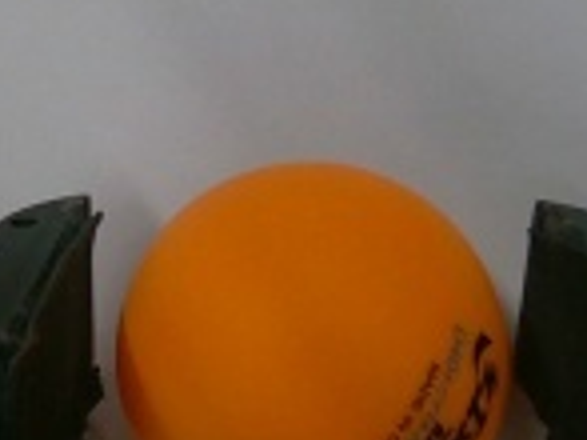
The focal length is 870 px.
Q1. how much behind the surface at <25, 282> is the surface at <297, 146>
Tell me briefly.
A1. 0.047 m farther.

Q2. Give me the depth of the surface at <273, 58>. Tell me briefly.
A2. Around 0.123 m.

Q3. In this picture, how far from the camera is the surface at <333, 26>? Tell me briefly.
A3. Roughly 0.125 m.

Q4. Compute the depth of the surface at <85, 150> in camera coordinates. Tell me briefly.
A4. Approximately 0.117 m.

Q5. What distance is the surface at <181, 30> from the camera at? Tell me briefly.
A5. Approximately 0.124 m.

Q6. Compute the depth of the surface at <65, 110> in camera coordinates. Tell me briefly.
A6. 0.119 m.

